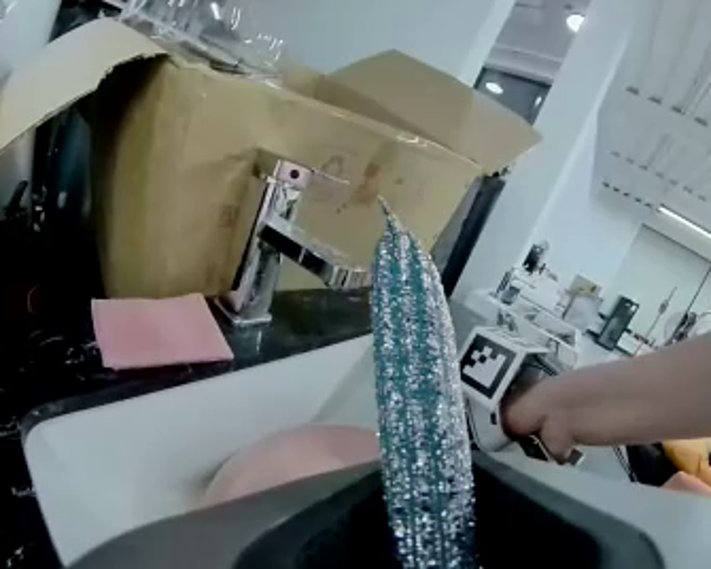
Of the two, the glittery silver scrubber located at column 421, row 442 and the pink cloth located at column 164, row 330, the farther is the pink cloth.
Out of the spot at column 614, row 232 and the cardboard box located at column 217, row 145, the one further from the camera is the spot at column 614, row 232.
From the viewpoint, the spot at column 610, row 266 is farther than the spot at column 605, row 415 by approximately 12.6 ft.
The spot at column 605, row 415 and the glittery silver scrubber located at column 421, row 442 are 0.8 ft apart.
